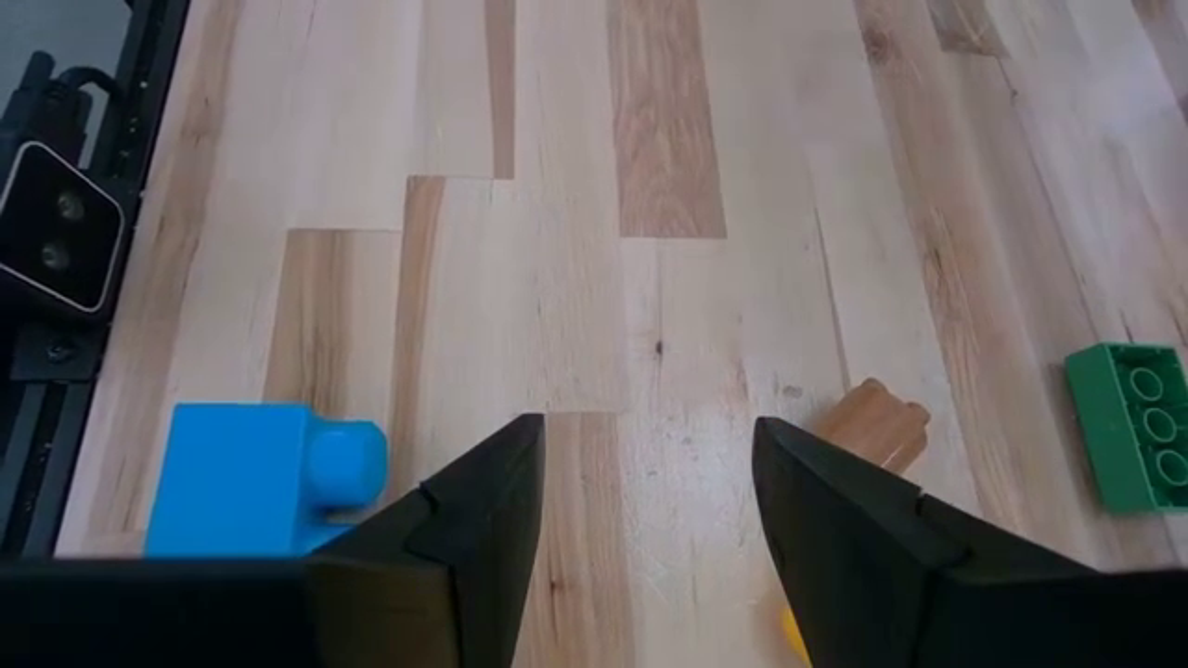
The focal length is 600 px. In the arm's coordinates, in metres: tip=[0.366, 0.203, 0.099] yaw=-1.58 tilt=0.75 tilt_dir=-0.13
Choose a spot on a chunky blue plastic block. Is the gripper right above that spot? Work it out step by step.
Chunky blue plastic block: at (270, 464)
Going straight down, the gripper lands at: (591, 506)
Offset right in the image ≈ -0.097 m
Offset up in the image ≈ 0.007 m
Image right, in the arm's axes = (cos(yaw), sin(yaw)) = (cos(-1.58), sin(-1.58)) = (-0.009, -1.000)
Image up, in the arm's axes = (-sin(yaw), cos(yaw)) = (1.000, -0.009)
Move = offset right × image right + offset up × image up = -0.097 × (-0.009, -1.000) + 0.007 × (1.000, -0.009) = (0.008, 0.097) m
Target = tip + move = (0.366, 0.203) + (0.008, 0.097) = (0.374, 0.300) m
Distance to move = √(0.008² + 0.097²) = 0.097 m
Lined up (within 0.02 m)? 0.097 ≥ 0.02, so no
